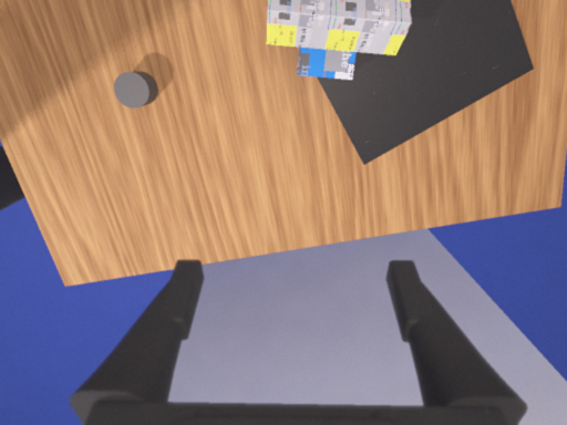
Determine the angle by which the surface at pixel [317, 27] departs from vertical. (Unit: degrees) 37
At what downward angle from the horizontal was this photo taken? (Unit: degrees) 69
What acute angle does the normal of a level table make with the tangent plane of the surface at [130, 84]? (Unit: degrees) 90
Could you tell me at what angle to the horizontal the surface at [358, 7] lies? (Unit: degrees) 37
